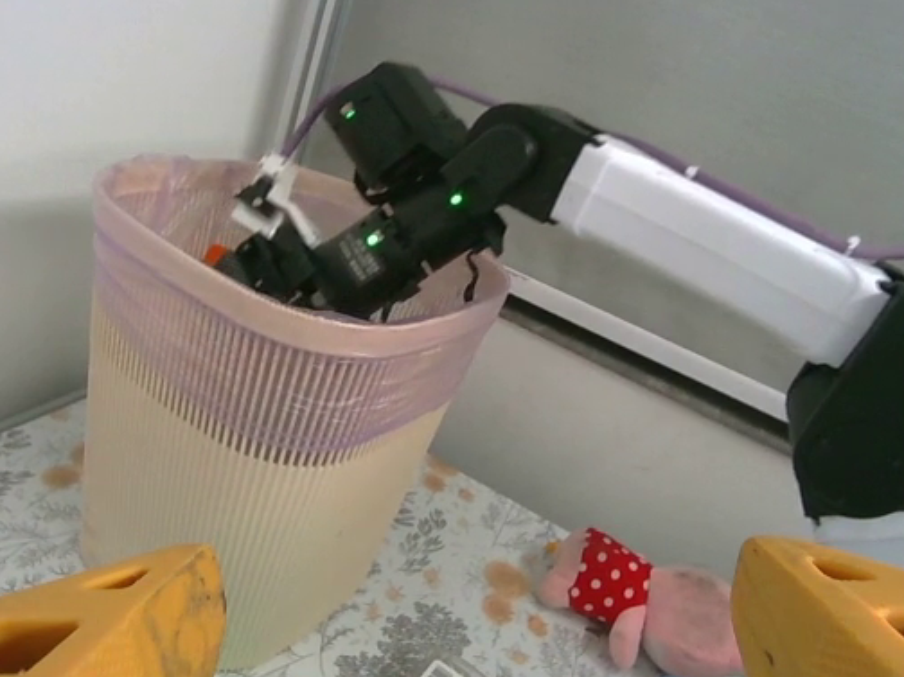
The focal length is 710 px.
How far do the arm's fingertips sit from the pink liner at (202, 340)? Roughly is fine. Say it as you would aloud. Thirty-three centimetres
